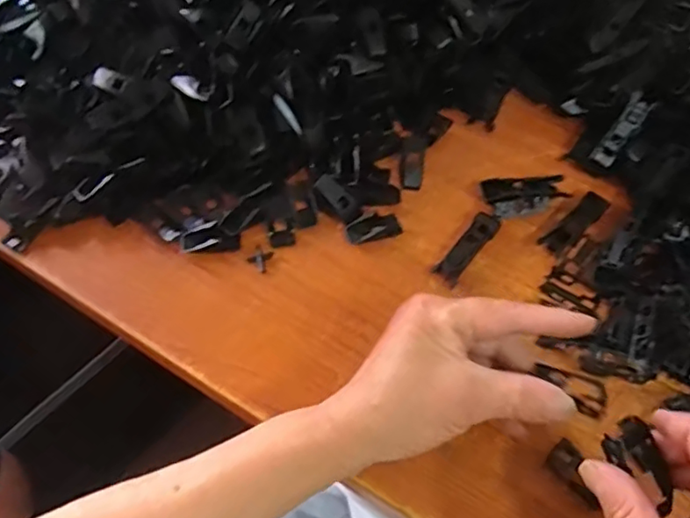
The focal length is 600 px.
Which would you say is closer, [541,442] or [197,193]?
[541,442]

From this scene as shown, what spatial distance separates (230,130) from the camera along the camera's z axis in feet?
1.48

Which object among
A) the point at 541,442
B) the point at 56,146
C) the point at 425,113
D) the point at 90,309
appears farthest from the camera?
the point at 425,113

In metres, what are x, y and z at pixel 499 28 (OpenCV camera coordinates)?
(0.134, -0.200, 0.523)

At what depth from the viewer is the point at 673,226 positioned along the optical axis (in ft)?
1.34

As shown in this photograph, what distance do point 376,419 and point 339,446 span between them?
2.4 centimetres

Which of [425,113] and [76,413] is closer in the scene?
[425,113]

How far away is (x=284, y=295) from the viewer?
0.41 meters

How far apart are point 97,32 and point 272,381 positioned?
0.30 meters

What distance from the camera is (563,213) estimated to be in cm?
45.3

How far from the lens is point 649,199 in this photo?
0.43 metres

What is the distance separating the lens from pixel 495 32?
20.46 inches

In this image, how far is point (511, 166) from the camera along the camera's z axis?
484 millimetres

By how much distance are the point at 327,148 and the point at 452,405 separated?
22.7cm

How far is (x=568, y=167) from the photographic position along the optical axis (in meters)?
0.48

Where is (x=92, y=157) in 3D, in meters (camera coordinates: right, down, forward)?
(-0.182, -0.073, 0.436)

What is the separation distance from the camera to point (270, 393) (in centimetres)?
38.1

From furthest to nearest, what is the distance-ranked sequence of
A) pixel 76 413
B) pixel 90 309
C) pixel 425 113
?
1. pixel 76 413
2. pixel 425 113
3. pixel 90 309

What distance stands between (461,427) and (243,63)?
31.3 centimetres

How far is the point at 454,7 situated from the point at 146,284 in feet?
1.09

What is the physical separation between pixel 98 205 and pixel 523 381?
0.32 m

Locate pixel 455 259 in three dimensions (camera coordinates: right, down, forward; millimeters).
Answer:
(77, 0, 424)

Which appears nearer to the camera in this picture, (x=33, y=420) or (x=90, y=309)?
(x=90, y=309)
